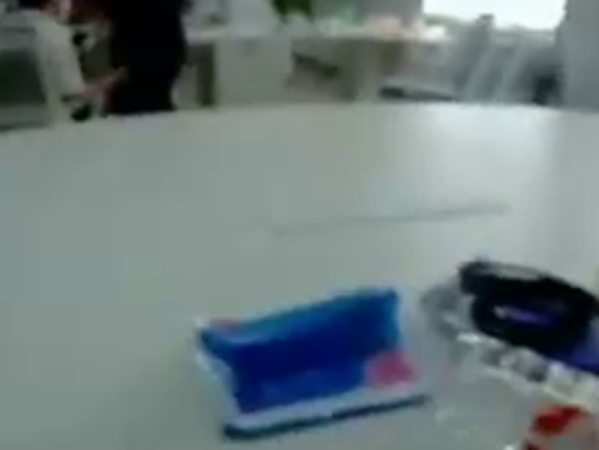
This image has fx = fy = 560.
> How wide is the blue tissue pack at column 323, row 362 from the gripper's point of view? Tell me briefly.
Maybe 7.2 cm.
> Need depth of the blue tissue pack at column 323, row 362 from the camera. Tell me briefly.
It's 34.6 cm away.
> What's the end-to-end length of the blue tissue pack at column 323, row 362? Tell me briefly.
My estimate is 11.9 cm.
